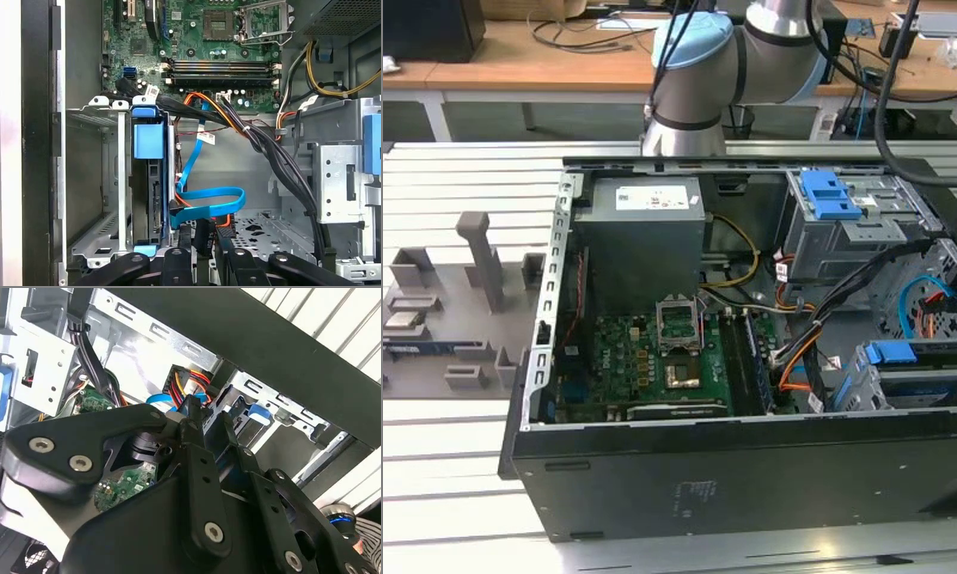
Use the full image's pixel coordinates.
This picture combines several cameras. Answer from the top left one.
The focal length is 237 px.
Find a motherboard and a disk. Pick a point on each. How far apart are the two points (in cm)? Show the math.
Motherboard: at (208, 35), depth ≈ 32.2 cm
Disk: at (153, 202), depth ≈ 18.6 cm
Difference in the image plane ≈ 20.3 cm
Depth difference = 32.2 − 18.6 = 13.6 cm
Total distance = √(difference in the image plane² + depth difference²) = √(20.3² + 13.6²) = 24.4 cm
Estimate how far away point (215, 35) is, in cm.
32.1
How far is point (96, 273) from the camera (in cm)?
9.7
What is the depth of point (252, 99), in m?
0.325
